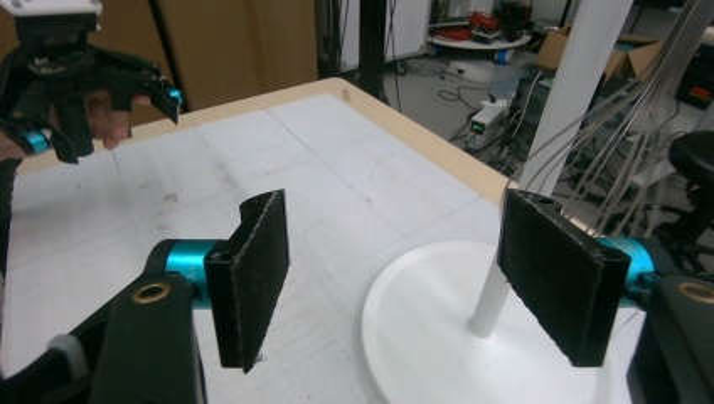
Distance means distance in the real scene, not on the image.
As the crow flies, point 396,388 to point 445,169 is 34.1 cm.
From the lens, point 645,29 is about 238.4 cm away.
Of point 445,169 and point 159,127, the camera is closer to point 445,169.
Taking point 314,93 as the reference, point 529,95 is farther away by 71.7 cm.
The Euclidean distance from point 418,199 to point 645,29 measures 287.2 cm.
